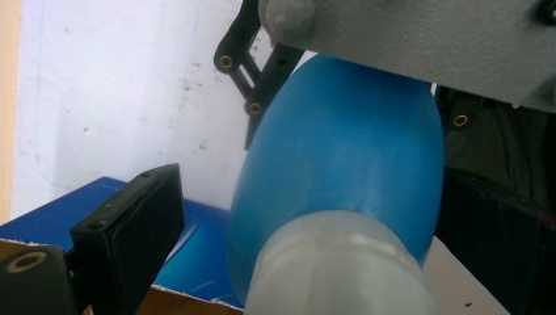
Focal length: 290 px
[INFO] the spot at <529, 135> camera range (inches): 16.1
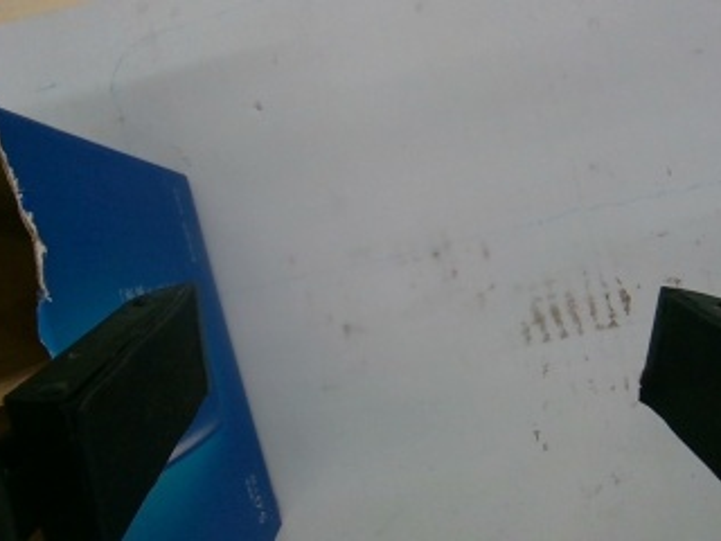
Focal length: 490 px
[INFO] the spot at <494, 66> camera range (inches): 12.1
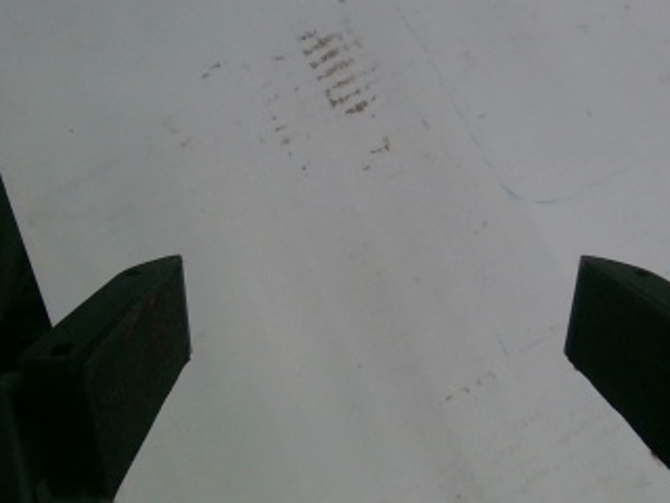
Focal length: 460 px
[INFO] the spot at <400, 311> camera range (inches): 11.4
